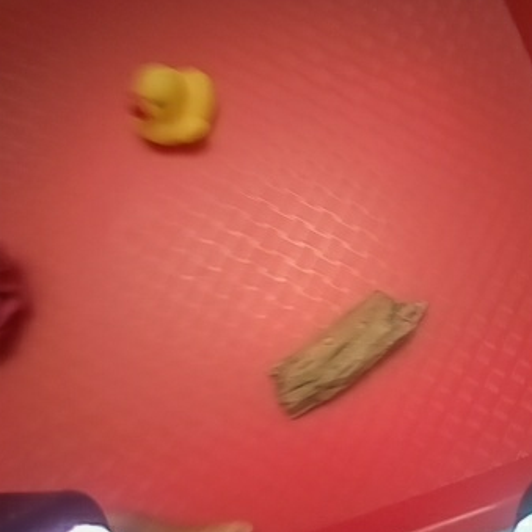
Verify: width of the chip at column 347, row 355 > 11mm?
Yes.
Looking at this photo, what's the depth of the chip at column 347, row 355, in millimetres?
212mm.
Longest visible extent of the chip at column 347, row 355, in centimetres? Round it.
7cm.
